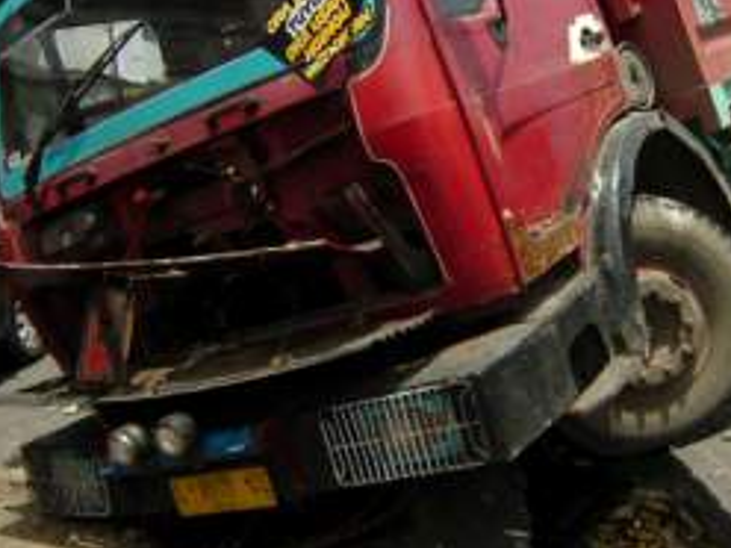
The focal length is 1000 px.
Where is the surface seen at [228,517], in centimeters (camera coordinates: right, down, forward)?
(-47, 88, 384)

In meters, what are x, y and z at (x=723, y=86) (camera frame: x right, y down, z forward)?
(1.46, -0.77, 3.88)

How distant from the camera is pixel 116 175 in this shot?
10.2 ft

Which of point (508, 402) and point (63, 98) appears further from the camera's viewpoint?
point (63, 98)

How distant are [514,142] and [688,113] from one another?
1.27 metres

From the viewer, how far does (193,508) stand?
9.87 feet

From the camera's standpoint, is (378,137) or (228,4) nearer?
(378,137)

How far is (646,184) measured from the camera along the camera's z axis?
3.73 m

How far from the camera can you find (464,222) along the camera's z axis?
105 inches

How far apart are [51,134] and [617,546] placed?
2.20 m

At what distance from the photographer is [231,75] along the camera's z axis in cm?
294

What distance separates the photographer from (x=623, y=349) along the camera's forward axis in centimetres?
309

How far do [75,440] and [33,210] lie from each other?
0.75 metres

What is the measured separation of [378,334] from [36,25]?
1836 millimetres

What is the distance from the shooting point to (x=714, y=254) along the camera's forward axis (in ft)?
11.4

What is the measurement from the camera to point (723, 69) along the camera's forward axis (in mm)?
3937

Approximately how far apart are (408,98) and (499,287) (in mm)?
572

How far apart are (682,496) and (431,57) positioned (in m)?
1.71

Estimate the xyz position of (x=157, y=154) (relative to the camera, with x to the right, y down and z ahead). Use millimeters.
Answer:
(-574, -346, 2992)

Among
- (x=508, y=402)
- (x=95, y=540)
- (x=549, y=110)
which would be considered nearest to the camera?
(x=508, y=402)

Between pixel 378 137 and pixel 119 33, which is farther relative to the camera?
pixel 119 33

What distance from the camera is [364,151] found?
2704 millimetres

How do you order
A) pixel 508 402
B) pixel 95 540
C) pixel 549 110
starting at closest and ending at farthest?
pixel 508 402
pixel 549 110
pixel 95 540
